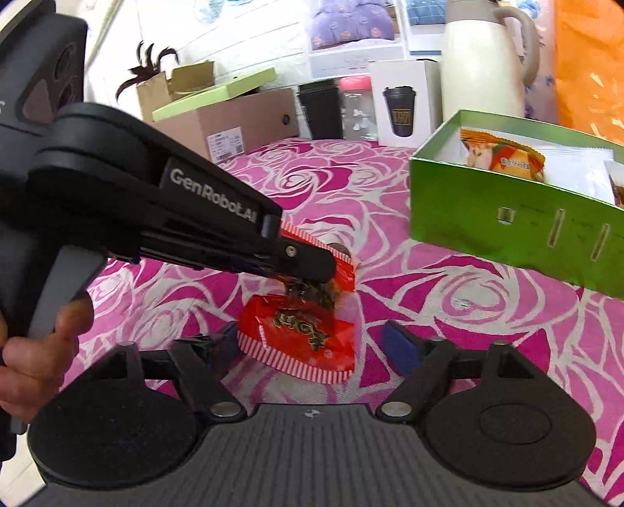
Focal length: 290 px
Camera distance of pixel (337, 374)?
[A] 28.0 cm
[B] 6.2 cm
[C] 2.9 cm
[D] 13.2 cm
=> [D] 13.2 cm
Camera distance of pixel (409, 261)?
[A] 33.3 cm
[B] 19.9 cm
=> [B] 19.9 cm
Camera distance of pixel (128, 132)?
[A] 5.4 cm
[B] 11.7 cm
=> [A] 5.4 cm
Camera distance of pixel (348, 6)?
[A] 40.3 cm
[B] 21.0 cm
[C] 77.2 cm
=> [A] 40.3 cm
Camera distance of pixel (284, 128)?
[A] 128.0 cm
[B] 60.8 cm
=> [B] 60.8 cm
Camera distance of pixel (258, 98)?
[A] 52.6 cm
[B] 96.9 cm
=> [A] 52.6 cm
